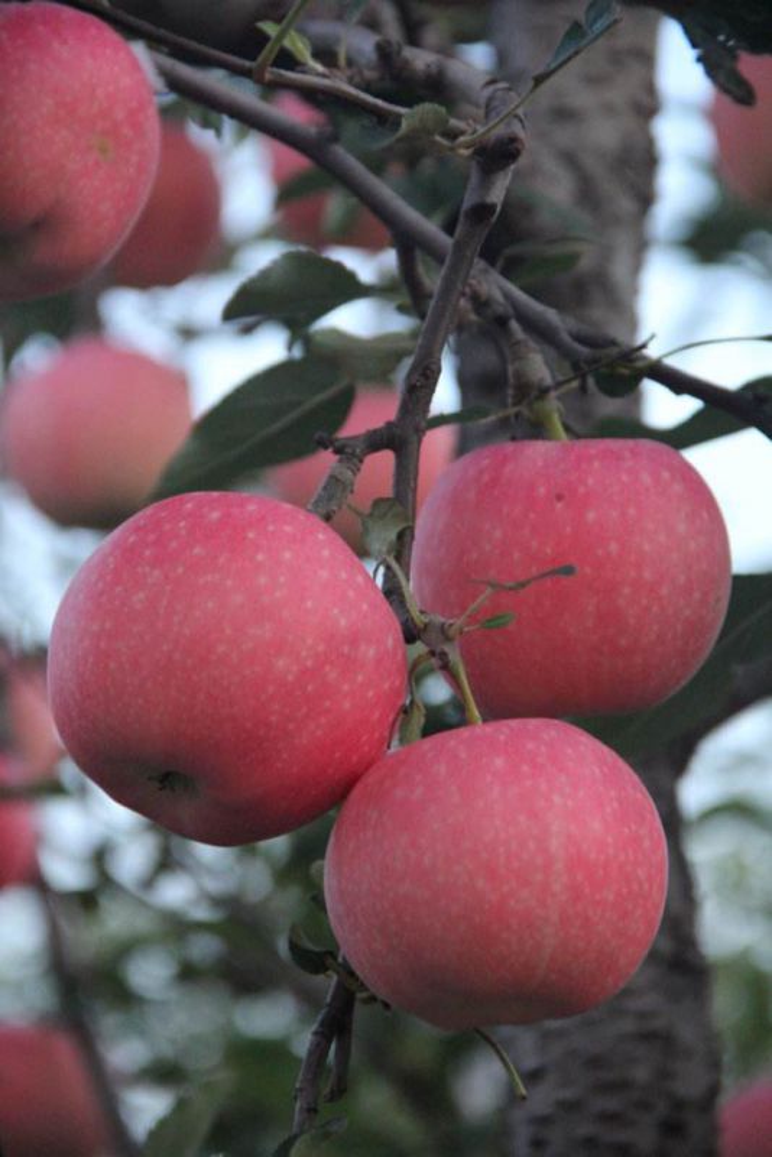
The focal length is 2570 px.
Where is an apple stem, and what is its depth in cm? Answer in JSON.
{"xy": [505, 1062], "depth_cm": 61.5}
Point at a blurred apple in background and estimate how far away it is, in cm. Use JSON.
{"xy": [372, 469], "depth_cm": 105.7}
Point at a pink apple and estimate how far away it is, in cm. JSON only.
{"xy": [226, 665], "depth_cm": 57.3}
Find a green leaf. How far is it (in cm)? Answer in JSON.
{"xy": [260, 425], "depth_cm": 76.5}
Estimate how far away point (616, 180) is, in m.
0.952
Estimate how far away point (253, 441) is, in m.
0.764
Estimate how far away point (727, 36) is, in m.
0.687
